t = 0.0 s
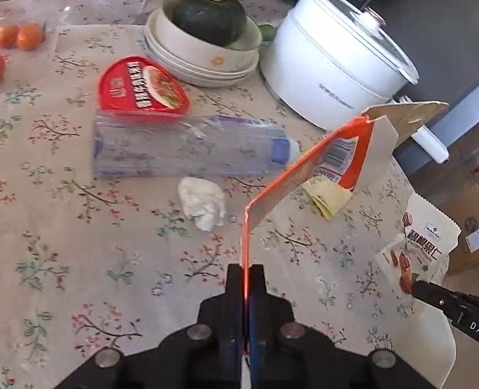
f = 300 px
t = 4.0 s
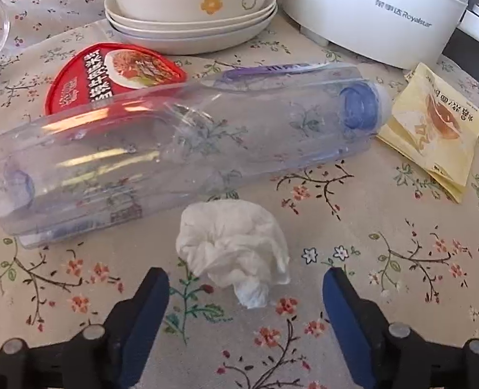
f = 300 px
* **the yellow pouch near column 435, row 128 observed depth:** 21 cm
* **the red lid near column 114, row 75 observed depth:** 18 cm
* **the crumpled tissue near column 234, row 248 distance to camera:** 11 cm
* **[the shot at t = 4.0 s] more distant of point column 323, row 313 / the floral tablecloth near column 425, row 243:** the floral tablecloth near column 425, row 243
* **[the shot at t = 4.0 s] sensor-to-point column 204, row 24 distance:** 21 cm
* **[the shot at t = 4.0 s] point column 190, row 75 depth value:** 23 cm
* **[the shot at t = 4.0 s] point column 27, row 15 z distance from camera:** 26 cm
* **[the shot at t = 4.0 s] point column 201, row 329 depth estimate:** 12 cm
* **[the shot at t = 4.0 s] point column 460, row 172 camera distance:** 19 cm
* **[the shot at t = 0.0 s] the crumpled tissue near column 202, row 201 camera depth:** 26 cm
